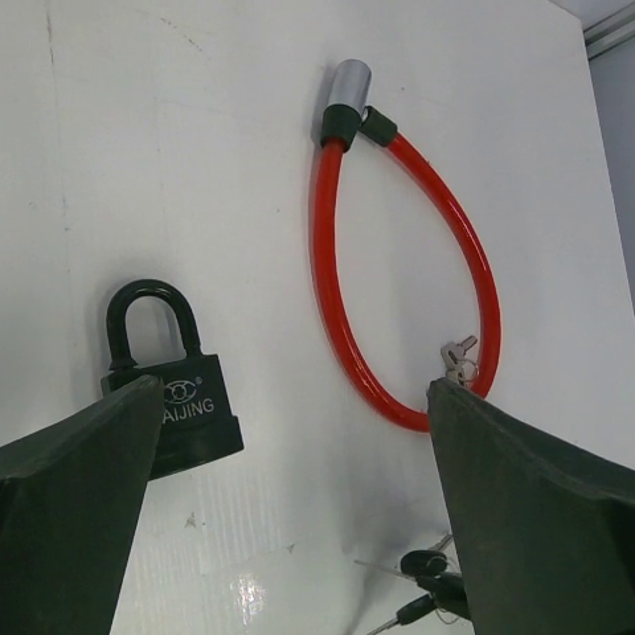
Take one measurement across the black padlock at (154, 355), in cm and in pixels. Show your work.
Real span ≈ 8.7 cm
Edge pixels: (130, 283), (192, 467)
Span in pixels = √((192 - 130)² + (467 - 283)²) = 194 px
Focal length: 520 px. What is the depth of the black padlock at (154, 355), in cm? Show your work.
Depth = focal length × real span / span in pixels = 520 × 8.7 / 194 = 23.3 cm
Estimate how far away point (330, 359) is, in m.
0.309
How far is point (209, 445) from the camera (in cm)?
22.8
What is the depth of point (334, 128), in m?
0.315
